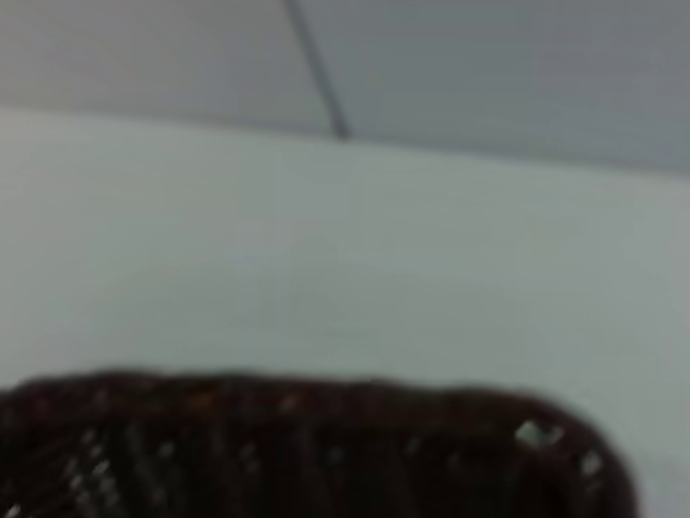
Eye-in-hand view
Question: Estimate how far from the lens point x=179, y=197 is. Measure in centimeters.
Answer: about 52.9 centimeters

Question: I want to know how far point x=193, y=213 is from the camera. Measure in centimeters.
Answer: about 52.2 centimeters

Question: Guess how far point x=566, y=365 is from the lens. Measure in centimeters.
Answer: about 43.9 centimeters

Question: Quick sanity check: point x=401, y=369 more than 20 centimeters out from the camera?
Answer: yes

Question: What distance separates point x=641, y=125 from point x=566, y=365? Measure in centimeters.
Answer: about 8.7 centimeters

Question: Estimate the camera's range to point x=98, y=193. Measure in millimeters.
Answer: about 540 millimeters

